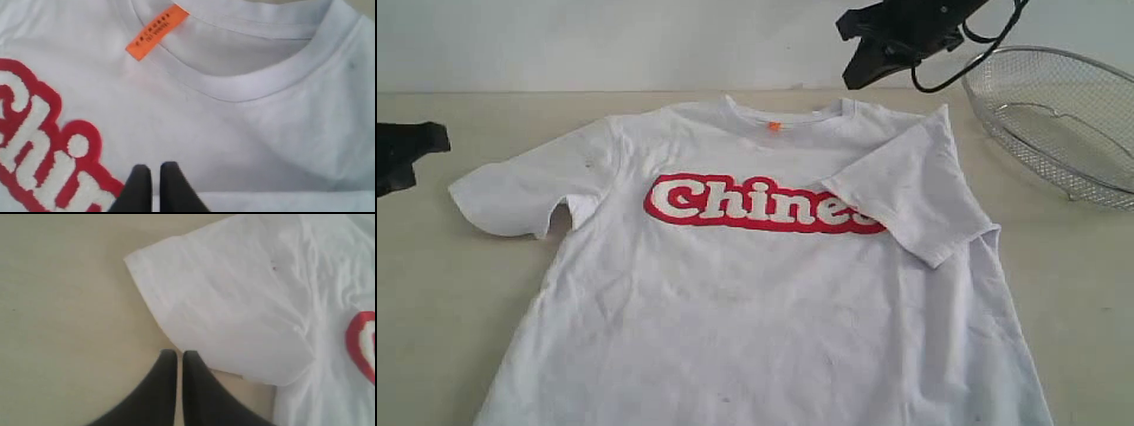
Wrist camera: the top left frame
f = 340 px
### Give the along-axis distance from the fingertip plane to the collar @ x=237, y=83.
Moving straight along its axis, the tool tip reaches the level of the collar @ x=237, y=83 after 10.1 centimeters.

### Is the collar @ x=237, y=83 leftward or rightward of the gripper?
To grasp the collar @ x=237, y=83, the jaws have to slide right.

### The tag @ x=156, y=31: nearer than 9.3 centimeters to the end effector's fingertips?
no

